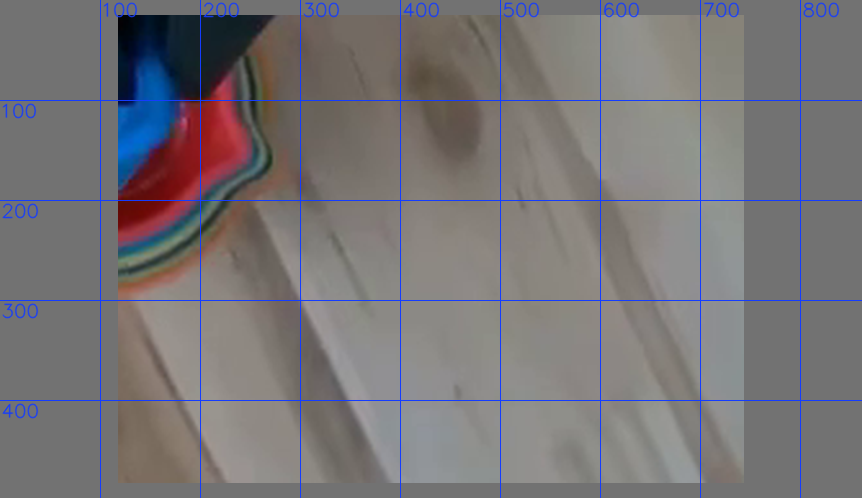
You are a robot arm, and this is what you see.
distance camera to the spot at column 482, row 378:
26.6cm
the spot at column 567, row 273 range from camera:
27.2cm
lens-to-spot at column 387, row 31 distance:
25.3cm
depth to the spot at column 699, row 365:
28.5cm
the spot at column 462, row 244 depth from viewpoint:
26.2cm
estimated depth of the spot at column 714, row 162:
28.3cm
